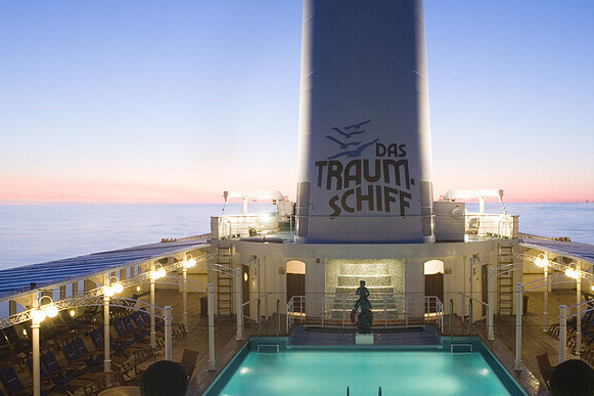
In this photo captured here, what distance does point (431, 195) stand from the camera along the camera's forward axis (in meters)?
19.6

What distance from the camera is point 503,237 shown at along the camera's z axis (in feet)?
65.0

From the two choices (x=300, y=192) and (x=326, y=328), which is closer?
(x=326, y=328)

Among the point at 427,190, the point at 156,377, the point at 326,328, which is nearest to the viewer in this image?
the point at 156,377

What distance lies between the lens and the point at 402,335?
15.7 meters

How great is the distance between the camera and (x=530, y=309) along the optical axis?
19.2 metres

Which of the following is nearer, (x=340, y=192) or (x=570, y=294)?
(x=340, y=192)

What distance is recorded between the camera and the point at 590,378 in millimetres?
6895

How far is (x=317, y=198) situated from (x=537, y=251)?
8.32m

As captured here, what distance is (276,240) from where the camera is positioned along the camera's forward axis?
65.0 feet

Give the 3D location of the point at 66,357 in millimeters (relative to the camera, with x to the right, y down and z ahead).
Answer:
(-5888, 4151, 15003)

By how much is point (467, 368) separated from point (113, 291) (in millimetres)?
8502

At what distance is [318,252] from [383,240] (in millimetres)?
2408

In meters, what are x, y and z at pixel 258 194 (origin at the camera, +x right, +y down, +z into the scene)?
(-1.70, -0.14, 25.93)

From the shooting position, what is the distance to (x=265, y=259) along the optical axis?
20.1 metres

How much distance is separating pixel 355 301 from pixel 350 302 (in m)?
0.51

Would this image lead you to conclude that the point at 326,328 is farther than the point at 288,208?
No

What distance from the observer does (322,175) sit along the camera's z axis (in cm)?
1947

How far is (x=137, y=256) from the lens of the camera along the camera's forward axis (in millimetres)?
16299

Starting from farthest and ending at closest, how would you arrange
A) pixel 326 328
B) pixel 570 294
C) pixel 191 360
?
pixel 570 294 > pixel 326 328 > pixel 191 360

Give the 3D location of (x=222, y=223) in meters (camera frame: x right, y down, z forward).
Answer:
(-2.66, 0.95, 20.72)

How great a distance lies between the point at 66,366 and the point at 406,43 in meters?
14.6

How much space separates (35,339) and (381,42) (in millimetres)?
14311
